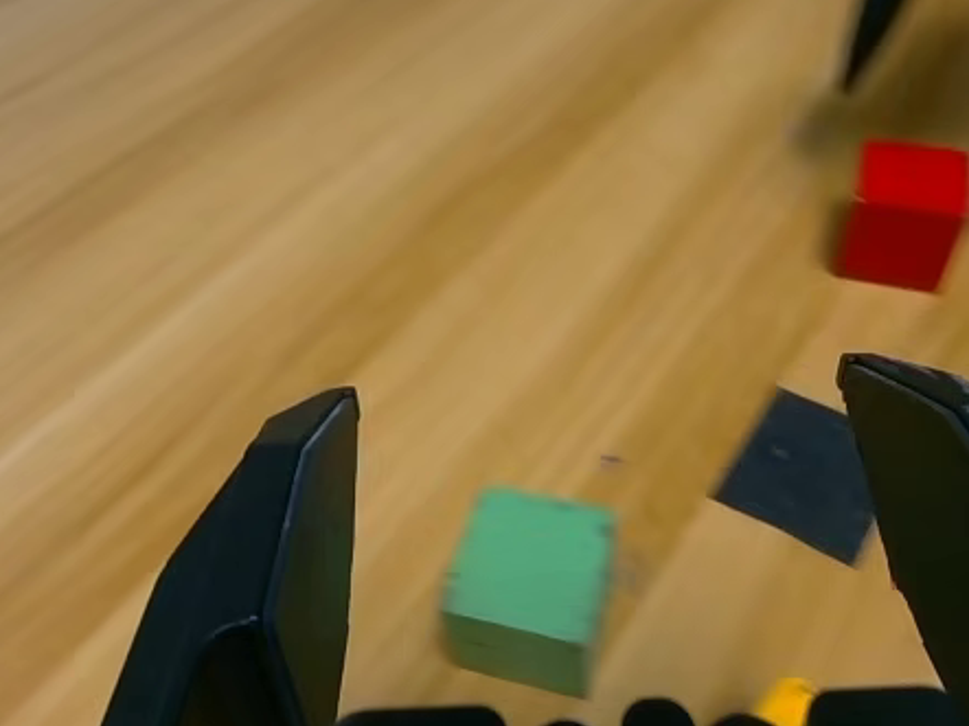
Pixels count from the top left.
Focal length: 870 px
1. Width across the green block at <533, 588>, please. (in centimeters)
About 4.3 centimeters.
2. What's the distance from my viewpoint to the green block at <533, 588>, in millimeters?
About 228 millimeters.
